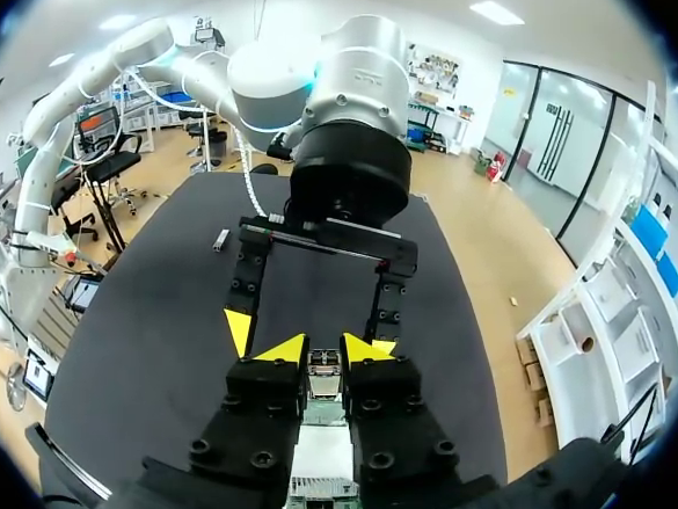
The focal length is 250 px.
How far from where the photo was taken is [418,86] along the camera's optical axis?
9.717ft

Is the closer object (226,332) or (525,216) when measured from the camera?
(226,332)

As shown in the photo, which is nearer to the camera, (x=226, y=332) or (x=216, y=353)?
(x=216, y=353)

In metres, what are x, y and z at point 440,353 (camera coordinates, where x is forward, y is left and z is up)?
(0.319, -0.151, -0.146)

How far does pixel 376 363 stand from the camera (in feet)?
0.280

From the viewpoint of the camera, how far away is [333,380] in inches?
4.37

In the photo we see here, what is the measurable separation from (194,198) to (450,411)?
0.649 m

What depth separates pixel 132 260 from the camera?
340mm

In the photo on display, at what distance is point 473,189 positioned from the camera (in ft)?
8.709

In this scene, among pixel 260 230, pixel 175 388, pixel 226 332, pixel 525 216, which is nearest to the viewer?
pixel 260 230

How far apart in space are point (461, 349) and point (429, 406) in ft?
0.362

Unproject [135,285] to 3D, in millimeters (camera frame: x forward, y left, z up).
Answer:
(306, 344, -56)

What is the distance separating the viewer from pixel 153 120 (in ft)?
9.826

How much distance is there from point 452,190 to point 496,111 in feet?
8.081

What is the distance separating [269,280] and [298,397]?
1.040 feet

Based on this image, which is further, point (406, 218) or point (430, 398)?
point (406, 218)

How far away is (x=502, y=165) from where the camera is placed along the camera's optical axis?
3.066 metres

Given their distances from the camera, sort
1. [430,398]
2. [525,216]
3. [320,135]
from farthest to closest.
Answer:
[525,216]
[430,398]
[320,135]

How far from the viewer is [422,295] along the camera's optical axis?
397 mm

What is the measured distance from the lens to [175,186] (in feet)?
6.346

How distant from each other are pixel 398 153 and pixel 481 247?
6.722 feet

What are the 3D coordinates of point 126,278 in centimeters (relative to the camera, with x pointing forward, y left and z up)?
(30.9, 37.3, -4.6)

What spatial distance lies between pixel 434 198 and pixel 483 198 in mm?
864
